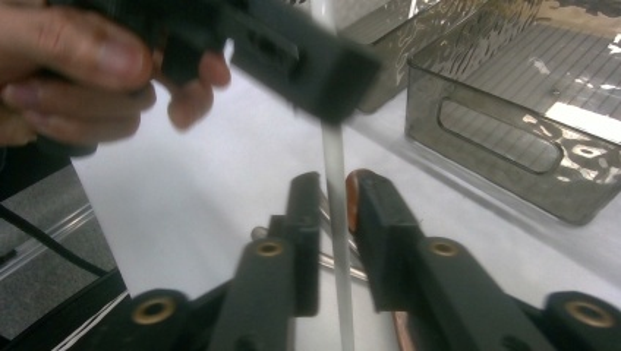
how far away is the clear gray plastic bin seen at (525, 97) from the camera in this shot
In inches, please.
11.7 inches
